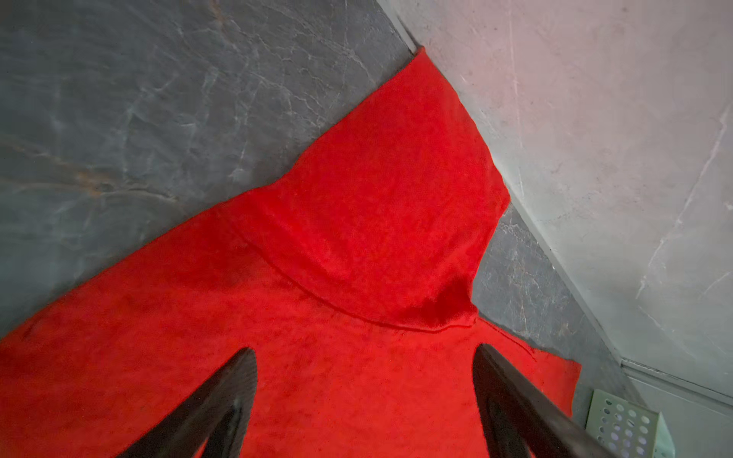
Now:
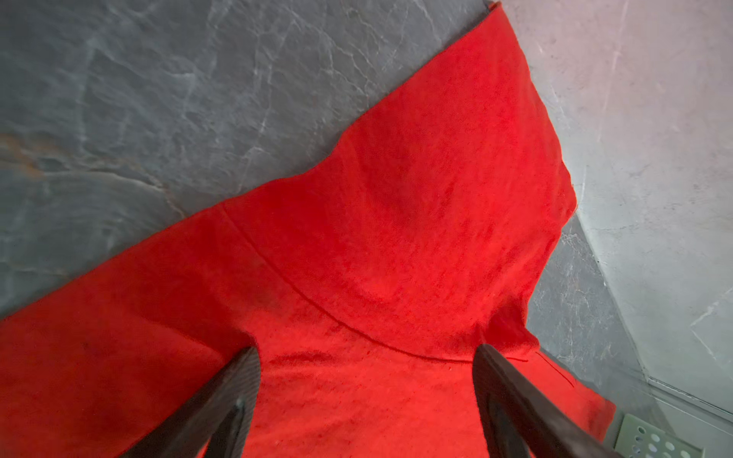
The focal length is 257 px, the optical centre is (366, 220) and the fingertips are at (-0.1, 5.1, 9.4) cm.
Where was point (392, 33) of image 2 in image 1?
[335, 81]
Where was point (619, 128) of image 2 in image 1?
[532, 136]
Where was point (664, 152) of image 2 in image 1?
[568, 153]
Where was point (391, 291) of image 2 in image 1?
[348, 270]
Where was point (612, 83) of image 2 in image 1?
[519, 102]
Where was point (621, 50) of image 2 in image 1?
[517, 79]
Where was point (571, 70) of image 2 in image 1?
[489, 93]
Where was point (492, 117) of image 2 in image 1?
[423, 134]
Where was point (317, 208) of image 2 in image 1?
[285, 207]
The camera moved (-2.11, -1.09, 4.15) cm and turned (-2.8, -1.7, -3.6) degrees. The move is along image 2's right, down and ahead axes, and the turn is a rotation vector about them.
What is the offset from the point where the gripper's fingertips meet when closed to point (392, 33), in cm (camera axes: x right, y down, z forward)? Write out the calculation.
Same point in image 1: (335, 81)
Lens distortion: small
With the camera's turn undone = (335, 81) rotated by (2.8, 1.7, 3.6) degrees = (351, 63)
Disparity in x = 351 − 392 = -41 px
Pixels from centre = 351 − 366 = -15 px
Depth = (focal length × move right − pixels from centre × move ahead) / disparity = (257 × (-2.11) − (-15) × 4.15) / (-41) = (-542.27 − (-62.25)) / (-41) = -480.02 / (-41) = 11.7 cm
Right of the camera ≈ 1.2 cm
Down from the camera ≈ -7.9 cm
From the fingertips = (right, down, depth) − fingertips = (1.2, -7.9, 11.7) − (-0.1, 5.1, 9.4) = (1.3, -13.0, 2.3) cm
Between the fingers? no
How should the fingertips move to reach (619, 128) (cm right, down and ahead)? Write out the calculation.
Same point in image 1: (532, 136)
Lens distortion: small
With the camera's turn undone = (532, 136) rotated by (2.8, 1.7, 3.6) degrees = (552, 131)
Disparity in x = 552 − 619 = -67 px
Pixels from centre = 552 − 366 = 186 px
Depth = (focal length × move right − pixels from centre × move ahead) / disparity = (257 × (-2.11) − 186 × 4.15) / (-67) = (-542.27 − 771.9) / (-67) = -1314.17 / (-67) = 19.6 cm
Right of the camera ≈ 19.4 cm
Down from the camera ≈ -6.5 cm
From the fingertips = (right, down, depth) − fingertips = (19.4, -6.5, 19.6) − (-0.1, 5.1, 9.4) = (19.5, -11.6, 10.2) cm
Between the fingers? no
